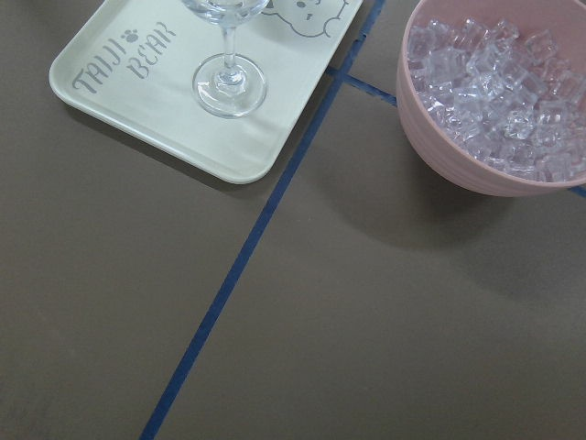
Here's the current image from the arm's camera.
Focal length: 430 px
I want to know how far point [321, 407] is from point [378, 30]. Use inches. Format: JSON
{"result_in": 14.8}
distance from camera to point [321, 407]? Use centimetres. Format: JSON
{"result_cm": 33.4}
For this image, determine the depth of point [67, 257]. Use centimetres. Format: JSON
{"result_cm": 34.9}
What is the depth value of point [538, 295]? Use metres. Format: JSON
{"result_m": 0.381}
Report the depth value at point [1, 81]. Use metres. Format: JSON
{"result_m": 0.390}
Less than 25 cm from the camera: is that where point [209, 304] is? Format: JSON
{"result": false}
